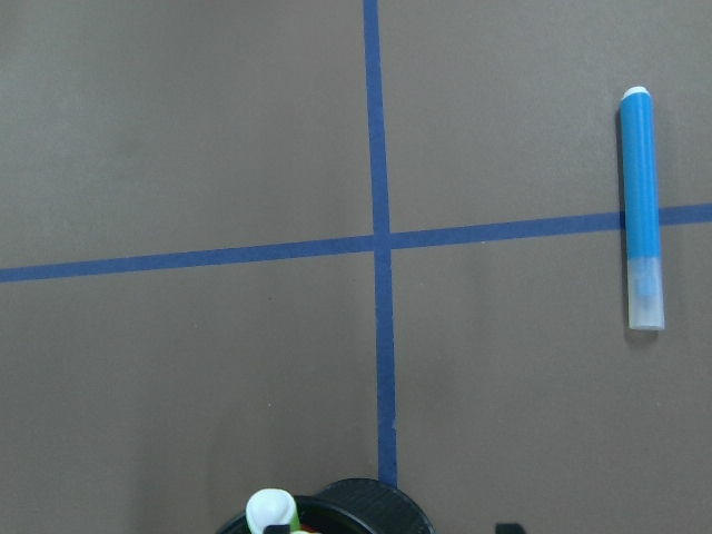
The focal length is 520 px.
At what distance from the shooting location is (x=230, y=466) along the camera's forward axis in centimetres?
29.2

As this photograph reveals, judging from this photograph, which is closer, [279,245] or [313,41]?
[279,245]

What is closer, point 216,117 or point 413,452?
point 413,452

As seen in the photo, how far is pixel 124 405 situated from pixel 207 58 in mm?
246

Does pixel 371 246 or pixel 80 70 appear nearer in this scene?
pixel 371 246

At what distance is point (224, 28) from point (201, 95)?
0.056m

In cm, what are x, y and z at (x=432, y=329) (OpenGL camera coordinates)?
(4.2, -3.4, -28.6)

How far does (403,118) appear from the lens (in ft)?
1.064

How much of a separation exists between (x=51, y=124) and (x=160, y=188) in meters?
0.120

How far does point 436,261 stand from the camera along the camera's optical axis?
0.969ft

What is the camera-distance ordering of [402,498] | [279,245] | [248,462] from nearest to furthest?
[402,498] < [248,462] < [279,245]

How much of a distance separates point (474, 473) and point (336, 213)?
0.166 m

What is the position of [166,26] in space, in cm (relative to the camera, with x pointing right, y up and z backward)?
(-14.4, 18.5, -39.2)

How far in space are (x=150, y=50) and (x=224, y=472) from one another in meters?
0.306

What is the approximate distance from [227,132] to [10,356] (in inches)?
8.27

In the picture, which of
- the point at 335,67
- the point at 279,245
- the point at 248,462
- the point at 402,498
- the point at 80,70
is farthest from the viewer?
the point at 80,70

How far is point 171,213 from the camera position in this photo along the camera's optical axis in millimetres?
346

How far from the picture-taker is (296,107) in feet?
1.131

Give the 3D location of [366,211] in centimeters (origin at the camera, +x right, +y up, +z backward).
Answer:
(0.6, 3.5, -31.3)

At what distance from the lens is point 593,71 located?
304 mm

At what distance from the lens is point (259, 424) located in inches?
11.60

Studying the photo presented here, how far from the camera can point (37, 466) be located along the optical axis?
1.051 ft

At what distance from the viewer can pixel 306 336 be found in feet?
0.990
